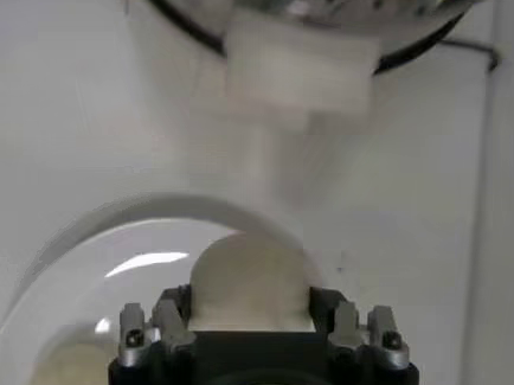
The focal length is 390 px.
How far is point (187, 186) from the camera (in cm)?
39.4
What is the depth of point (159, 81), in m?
0.399
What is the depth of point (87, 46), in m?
0.392
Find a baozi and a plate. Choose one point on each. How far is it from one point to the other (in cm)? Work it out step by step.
Baozi: pixel (250, 283), depth ≈ 20.8 cm
Plate: pixel (87, 269), depth ≈ 35.6 cm
Gap across the image ≈ 14.4 cm
Depth gap = 35.6 − 20.8 = 14.8 cm
Distance = √(gap across the image² + depth gap²) = √(14.4² + 14.8²) = 20.6 cm
